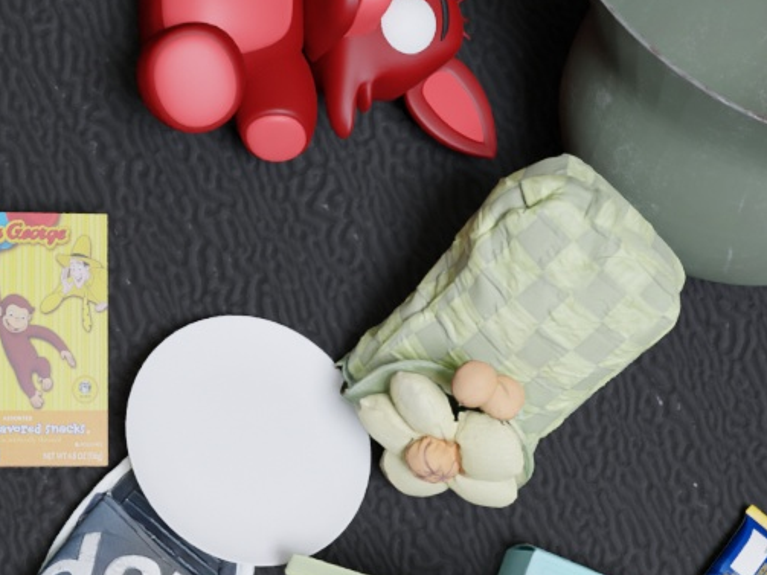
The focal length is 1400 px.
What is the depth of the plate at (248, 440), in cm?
72.6
